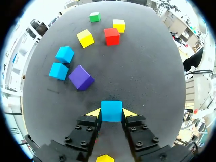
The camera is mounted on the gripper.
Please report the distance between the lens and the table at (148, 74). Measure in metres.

It's 0.135 m away.

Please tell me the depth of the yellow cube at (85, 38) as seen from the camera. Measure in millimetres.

126 mm from the camera.

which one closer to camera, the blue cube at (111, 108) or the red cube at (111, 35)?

The closer one is the blue cube.

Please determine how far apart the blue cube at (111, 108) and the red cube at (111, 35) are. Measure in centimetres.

Estimated: 13.5 cm.

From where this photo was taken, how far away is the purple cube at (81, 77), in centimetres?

It's about 10.6 cm away.

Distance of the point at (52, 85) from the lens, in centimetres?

13.6 cm.

